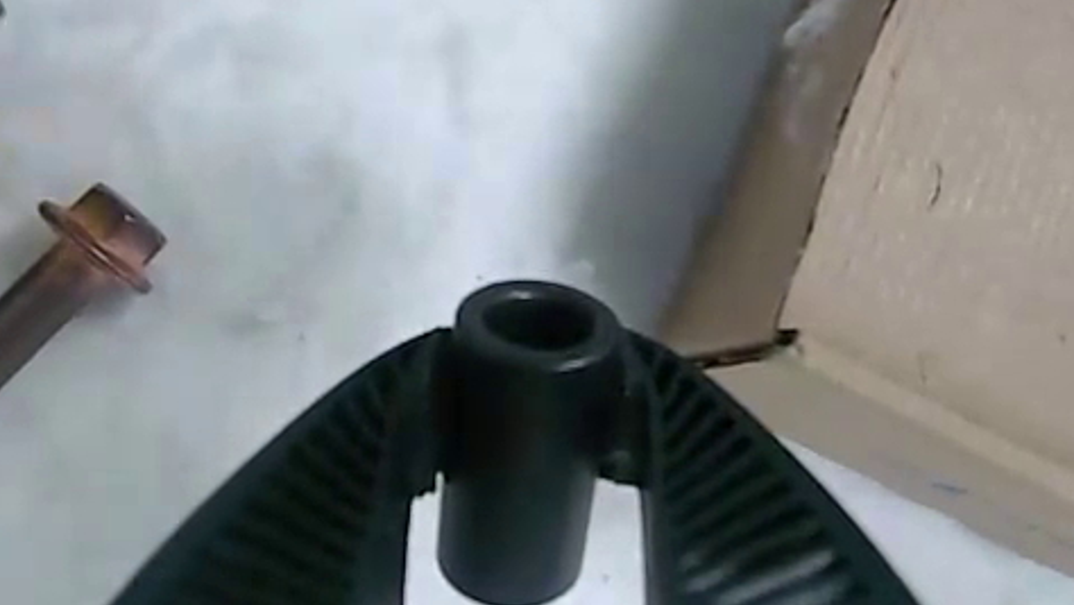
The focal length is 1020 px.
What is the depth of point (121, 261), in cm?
15.3
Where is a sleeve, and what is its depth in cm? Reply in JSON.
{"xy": [526, 481], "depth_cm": 11.9}
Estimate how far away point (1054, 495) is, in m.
0.14
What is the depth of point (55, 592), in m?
0.15
